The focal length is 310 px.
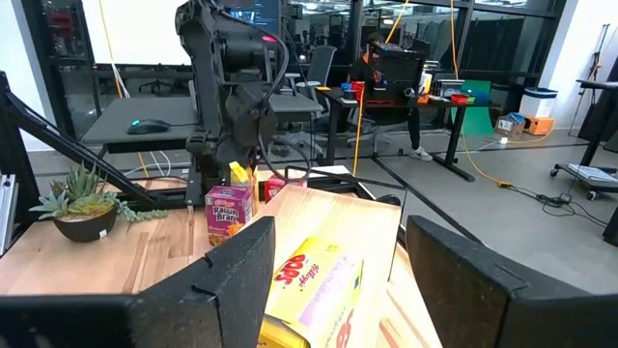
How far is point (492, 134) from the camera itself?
4.88 metres

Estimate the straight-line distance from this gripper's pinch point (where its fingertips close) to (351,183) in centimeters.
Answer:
77.1

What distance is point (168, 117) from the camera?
1.21 meters

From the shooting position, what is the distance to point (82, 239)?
585 millimetres

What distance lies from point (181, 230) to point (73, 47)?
364.3cm

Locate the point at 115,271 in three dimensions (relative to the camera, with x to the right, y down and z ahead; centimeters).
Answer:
(-34.4, 16.5, 53.4)

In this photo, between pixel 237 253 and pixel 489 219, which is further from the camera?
pixel 489 219

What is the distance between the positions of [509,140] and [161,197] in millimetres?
5131

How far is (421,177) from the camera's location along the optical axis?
10.942ft

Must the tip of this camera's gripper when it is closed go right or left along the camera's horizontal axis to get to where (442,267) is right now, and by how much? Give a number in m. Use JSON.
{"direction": "right", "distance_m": 0.023}

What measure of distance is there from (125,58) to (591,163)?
17.446ft

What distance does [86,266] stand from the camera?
1.778 feet

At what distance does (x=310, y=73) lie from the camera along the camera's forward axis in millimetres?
3468

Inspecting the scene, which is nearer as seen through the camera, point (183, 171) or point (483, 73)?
point (183, 171)

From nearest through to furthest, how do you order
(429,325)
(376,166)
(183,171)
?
(429,325)
(183,171)
(376,166)

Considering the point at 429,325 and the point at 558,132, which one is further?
the point at 558,132

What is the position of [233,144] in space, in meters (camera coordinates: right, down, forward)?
(-0.141, -0.052, 0.539)

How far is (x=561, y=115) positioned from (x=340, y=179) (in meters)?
5.54

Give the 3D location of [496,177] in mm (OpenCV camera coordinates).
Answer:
(1989, 27, 3410)

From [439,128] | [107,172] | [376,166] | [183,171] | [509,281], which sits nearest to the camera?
[509,281]

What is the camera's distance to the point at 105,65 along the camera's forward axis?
10.225 feet

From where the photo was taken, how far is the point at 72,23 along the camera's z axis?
3.10 meters

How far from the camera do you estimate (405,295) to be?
52.3cm

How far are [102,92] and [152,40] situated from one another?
815 millimetres

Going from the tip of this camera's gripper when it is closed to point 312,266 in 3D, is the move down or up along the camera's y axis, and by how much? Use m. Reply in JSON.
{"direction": "down", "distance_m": 0.030}

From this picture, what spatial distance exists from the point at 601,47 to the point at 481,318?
6.26 m

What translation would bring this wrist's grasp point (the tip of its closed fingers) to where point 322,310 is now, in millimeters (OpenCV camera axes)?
(-7, 43, 33)
